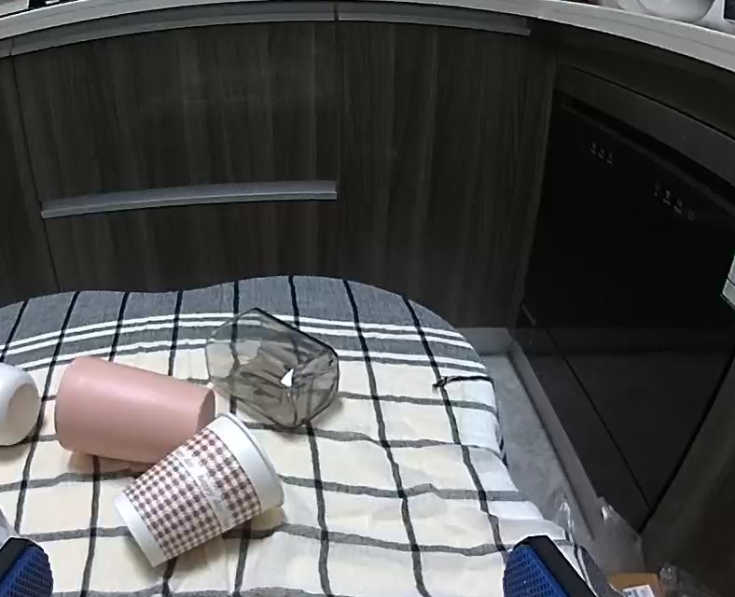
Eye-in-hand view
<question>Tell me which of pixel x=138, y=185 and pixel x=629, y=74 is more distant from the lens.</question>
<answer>Pixel x=138, y=185</answer>
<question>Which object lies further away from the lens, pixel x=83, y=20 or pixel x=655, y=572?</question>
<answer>Pixel x=83, y=20</answer>
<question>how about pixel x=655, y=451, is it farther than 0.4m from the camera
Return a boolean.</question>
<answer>True</answer>
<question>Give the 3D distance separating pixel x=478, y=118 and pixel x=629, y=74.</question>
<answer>0.354m</answer>
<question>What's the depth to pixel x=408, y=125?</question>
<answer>1.046m</answer>
